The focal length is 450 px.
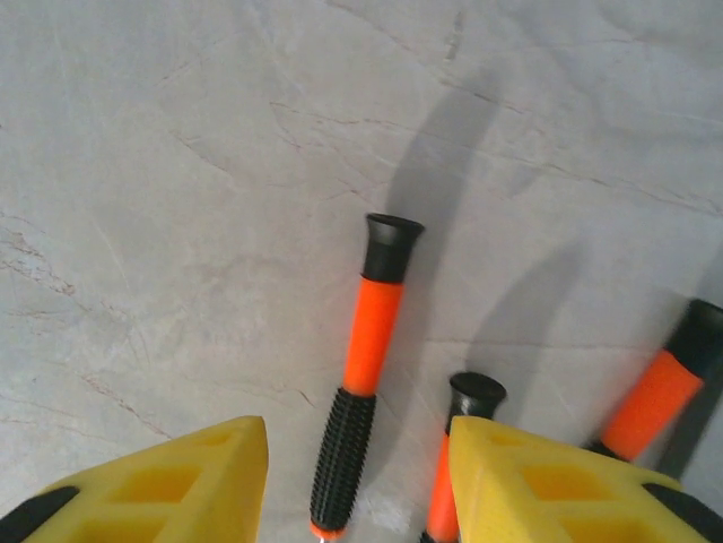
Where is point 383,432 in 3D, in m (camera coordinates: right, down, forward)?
(0.009, 0.048, 0.134)

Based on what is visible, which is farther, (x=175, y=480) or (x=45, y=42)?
(x=45, y=42)

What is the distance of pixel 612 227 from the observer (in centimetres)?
12.4

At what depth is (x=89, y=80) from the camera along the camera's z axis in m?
0.121

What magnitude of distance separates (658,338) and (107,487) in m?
0.141

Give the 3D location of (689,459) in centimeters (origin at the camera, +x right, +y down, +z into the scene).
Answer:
(10.1, 5.6, 13.2)

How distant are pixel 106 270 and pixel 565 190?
0.438 ft

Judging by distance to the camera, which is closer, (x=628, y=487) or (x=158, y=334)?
(x=628, y=487)

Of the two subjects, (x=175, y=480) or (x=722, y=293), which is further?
(x=722, y=293)

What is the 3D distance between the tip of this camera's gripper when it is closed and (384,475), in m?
0.052

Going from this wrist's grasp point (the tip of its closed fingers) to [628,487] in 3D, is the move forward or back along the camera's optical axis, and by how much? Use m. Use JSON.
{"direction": "back", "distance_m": 0.031}

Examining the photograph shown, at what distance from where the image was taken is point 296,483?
138 millimetres

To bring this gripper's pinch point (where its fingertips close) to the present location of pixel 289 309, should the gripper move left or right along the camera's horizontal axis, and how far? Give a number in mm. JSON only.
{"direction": "left", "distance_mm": 20}

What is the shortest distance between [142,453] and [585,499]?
0.223 ft

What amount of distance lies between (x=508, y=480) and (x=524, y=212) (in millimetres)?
80

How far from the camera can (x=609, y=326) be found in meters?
0.128

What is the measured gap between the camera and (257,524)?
0.081 meters

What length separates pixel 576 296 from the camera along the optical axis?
12.7cm

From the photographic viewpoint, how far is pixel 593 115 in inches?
4.72

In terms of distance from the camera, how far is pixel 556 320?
12.8 cm

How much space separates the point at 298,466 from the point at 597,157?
12.5 cm

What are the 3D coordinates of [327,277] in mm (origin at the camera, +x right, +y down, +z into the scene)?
(-8, 1, 128)

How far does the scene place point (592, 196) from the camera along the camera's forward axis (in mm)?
123

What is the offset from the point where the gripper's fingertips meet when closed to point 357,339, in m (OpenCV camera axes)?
(0.000, -0.017, 0.029)

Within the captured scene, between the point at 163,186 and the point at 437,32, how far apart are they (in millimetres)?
86
